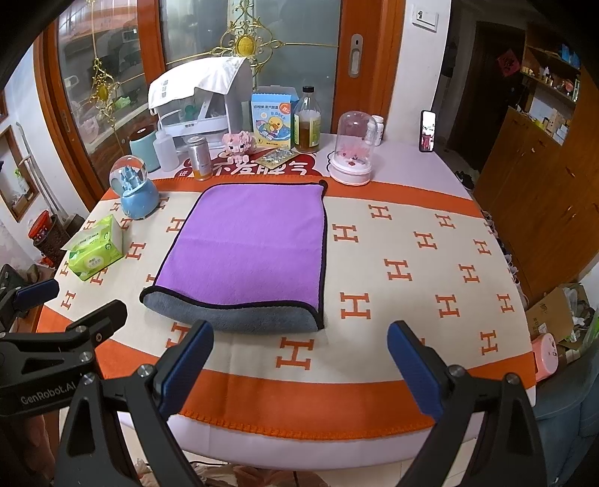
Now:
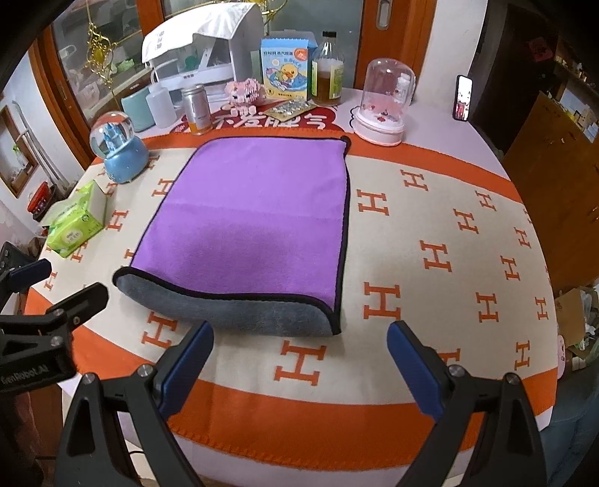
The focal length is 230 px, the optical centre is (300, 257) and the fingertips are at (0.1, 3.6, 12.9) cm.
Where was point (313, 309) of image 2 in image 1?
[302, 311]
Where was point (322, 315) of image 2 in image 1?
[310, 315]
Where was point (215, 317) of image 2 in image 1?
[227, 322]
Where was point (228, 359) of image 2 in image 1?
[239, 354]
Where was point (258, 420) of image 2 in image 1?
[265, 401]
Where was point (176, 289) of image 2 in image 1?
[196, 303]
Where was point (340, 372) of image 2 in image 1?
[326, 358]
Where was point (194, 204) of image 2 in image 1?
[204, 240]
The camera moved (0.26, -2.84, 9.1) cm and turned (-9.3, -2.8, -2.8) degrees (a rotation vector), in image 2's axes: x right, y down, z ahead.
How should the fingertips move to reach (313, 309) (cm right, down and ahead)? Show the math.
In image 1: (302, 311)
Lens distortion: small
Without the rotation = (302, 311) rotated by (9.3, 2.8, 2.8) degrees = (311, 273)
Disparity in y = 273 - 309 = -36 px
Pixels from centre = 273 - 257 = 16 px
Depth = (focal length * move down - pixels from centre * move ahead) / disparity = (230 * (-2.84) - 16 * 9.1) / (-36) = (-653.2 - 145.6) / (-36) = -798.8 / (-36) = 22.2 cm
Right of the camera = (x - centre x) * depth / focal length = (313 - 300) * 22.2 / 230 = 1.3 cm
Down from the camera = (y - centre y) * depth / focal length = (309 - 257) * 22.2 / 230 = 5.0 cm
Offset = (right, down, depth) - fingertips = (1.3, 5.0, 22.2) - (0.1, 3.6, 12.9) = (1.2, 1.4, 9.3) cm
Between the fingers? no
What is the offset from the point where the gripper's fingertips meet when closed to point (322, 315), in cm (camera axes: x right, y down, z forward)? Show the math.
In image 1: (310, 315)
Lens distortion: small
Without the rotation = (310, 315) rotated by (9.3, 2.8, 2.8) degrees = (319, 277)
Disparity in y = 277 - 315 = -38 px
Pixels from centre = 277 - 257 = 20 px
Depth = (focal length * move down - pixels from centre * move ahead) / disparity = (230 * (-2.84) - 20 * 9.1) / (-38) = (-653.2 - 182) / (-38) = -835.2 / (-38) = 22.0 cm
Right of the camera ≈ 2.2 cm
Down from the camera ≈ 5.7 cm
Offset = (right, down, depth) - fingertips = (2.2, 5.7, 22.0) - (0.1, 3.6, 12.9) = (2.1, 2.1, 9.1) cm
Between the fingers? no
